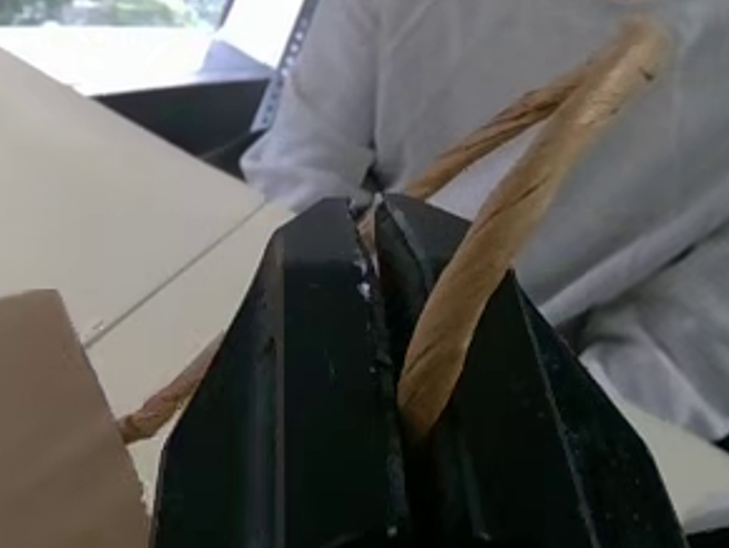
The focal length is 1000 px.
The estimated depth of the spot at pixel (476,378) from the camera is 7 centimeters.
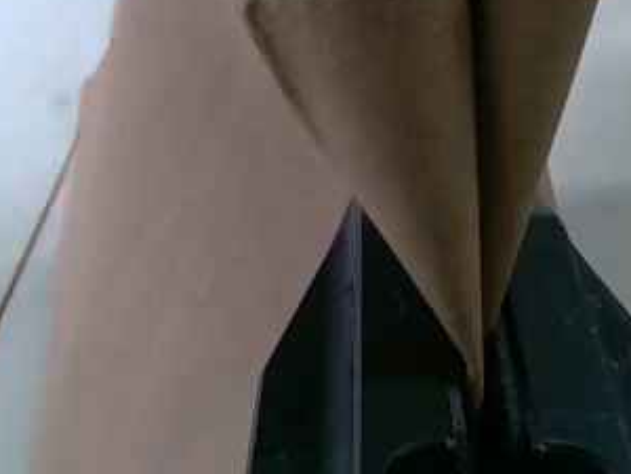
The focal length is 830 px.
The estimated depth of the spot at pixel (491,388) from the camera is 6 centimeters.
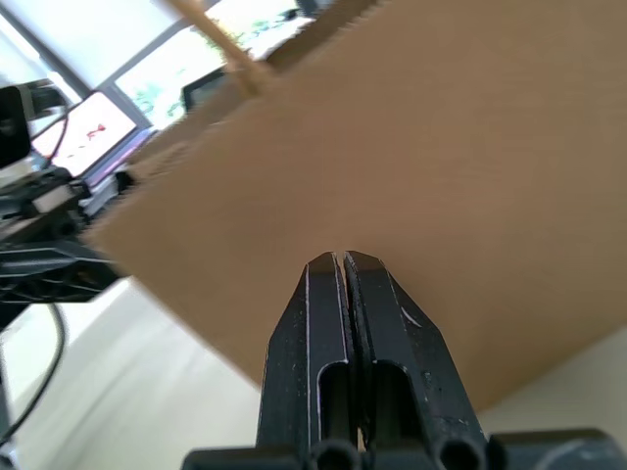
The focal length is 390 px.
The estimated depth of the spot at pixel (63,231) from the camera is 20 centimeters.
